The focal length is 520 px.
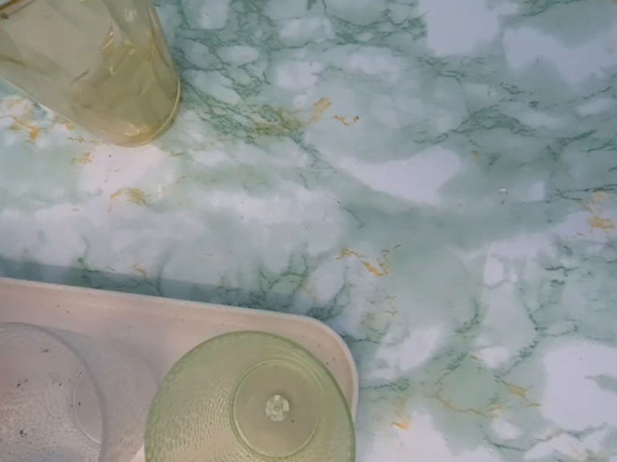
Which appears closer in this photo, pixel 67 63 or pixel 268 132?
pixel 67 63

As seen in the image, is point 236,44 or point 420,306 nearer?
point 420,306

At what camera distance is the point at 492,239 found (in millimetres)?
288

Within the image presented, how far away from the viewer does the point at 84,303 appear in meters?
0.283

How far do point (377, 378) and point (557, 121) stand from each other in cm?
16.3

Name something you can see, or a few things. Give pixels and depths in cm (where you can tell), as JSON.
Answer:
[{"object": "short green glass", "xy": [249, 445]}, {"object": "cream tray", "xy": [58, 296], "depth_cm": 28.4}]

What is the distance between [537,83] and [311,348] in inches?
7.22

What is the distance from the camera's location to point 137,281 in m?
0.291

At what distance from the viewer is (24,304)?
0.935 ft

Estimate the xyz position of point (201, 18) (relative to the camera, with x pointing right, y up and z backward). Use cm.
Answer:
(-6.4, 11.5, -32.0)

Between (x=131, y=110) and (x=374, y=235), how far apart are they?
0.141m

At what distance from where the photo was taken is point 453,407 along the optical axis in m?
0.272

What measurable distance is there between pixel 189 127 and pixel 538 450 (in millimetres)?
253

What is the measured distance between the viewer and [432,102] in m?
0.304

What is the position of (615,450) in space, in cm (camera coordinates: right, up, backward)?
(15.7, -10.8, -26.5)

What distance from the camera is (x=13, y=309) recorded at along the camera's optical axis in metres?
0.285

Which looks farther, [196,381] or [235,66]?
[235,66]

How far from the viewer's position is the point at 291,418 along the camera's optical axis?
17.7 cm
